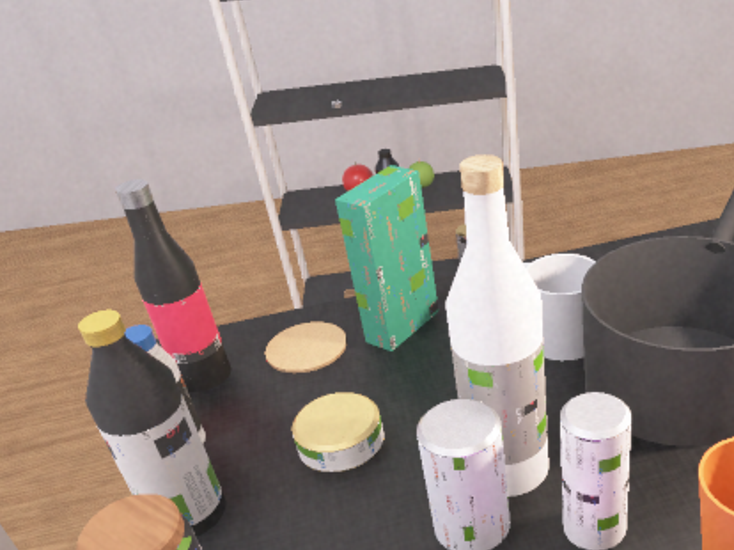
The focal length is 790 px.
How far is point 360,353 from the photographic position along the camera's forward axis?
0.909m

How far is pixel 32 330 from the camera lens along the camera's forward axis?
2.704 metres

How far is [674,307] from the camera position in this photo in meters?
0.834

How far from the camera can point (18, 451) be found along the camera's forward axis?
2176 mm

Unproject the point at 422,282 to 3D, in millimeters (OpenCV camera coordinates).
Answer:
(65, 10, 918)

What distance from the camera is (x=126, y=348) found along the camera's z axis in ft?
2.098

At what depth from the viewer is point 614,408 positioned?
56.2 centimetres

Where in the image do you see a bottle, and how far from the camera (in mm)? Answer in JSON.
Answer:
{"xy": [172, 293], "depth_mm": 838}

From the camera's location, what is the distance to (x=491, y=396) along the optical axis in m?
0.624

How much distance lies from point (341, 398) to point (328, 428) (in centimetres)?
4.4

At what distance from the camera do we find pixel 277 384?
887mm

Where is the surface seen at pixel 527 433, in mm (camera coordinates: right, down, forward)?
(135, 134, 647)
